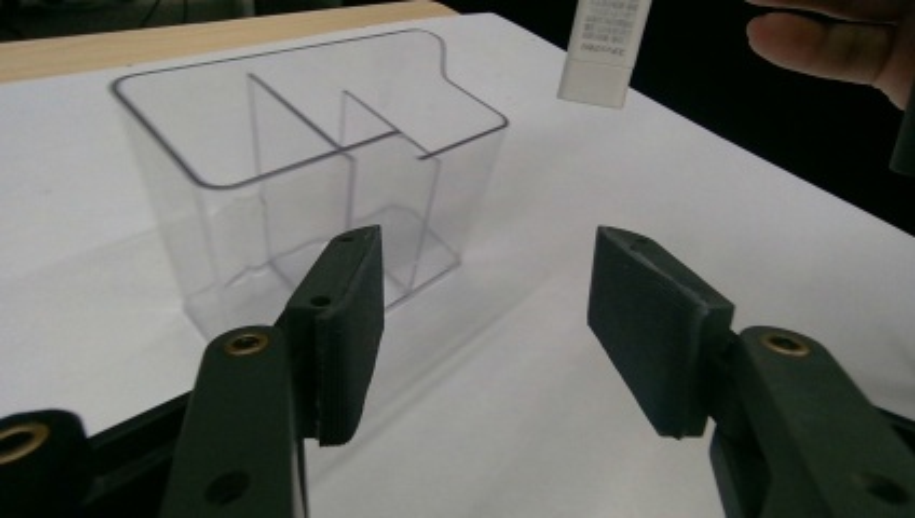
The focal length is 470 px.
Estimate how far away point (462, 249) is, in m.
0.246
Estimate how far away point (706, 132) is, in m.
0.455
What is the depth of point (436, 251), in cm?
22.3
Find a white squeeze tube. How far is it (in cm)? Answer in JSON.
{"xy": [607, 29], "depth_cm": 13.4}
